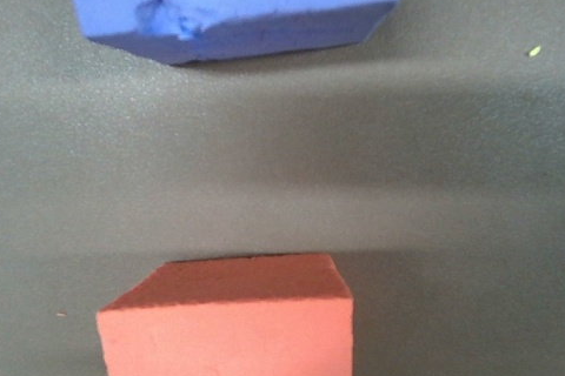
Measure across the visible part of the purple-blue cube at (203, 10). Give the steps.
Actual span ~ 6.2 cm
Endpoints: (75, 10), (391, 10)
Span in pixels = 391 - 75 = 316 px
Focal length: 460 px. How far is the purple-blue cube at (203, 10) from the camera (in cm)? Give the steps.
Depth = focal length * actual span / span in pixels = 460 * 6.2 / 316 = 9.0 cm
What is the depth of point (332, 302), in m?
0.105
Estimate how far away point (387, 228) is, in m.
0.155
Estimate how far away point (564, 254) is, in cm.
15.4
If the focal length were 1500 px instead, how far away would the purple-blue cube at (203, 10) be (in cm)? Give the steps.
Depth = focal length * actual span / span in pixels = 1500 * 6.2 / 316 = 29.4 cm
